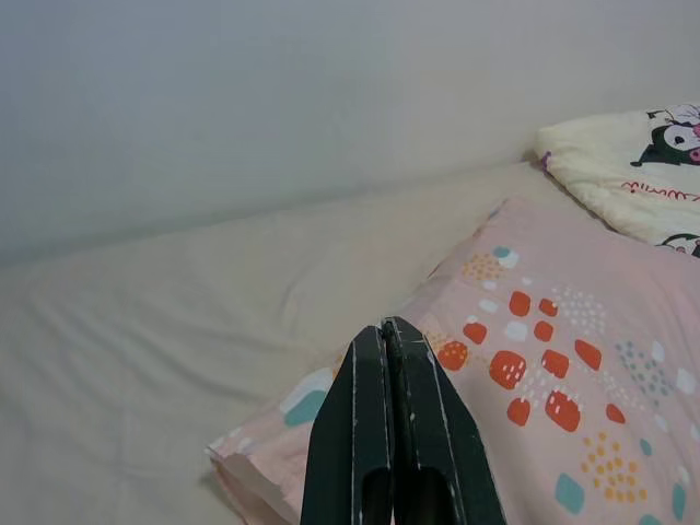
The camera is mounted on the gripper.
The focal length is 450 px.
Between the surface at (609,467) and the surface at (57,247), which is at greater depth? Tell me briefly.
The surface at (57,247) sits farther back.
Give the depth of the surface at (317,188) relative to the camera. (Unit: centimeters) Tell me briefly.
It's roughly 92.7 cm from the lens.
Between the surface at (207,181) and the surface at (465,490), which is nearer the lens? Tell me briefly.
The closer one is the surface at (465,490).
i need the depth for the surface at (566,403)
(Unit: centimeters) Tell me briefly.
Close to 43.2 cm.
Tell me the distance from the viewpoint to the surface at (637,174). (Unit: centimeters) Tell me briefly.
It's roughly 88.8 cm from the lens.
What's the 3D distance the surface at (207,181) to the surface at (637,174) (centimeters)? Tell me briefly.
86.3 cm or so.
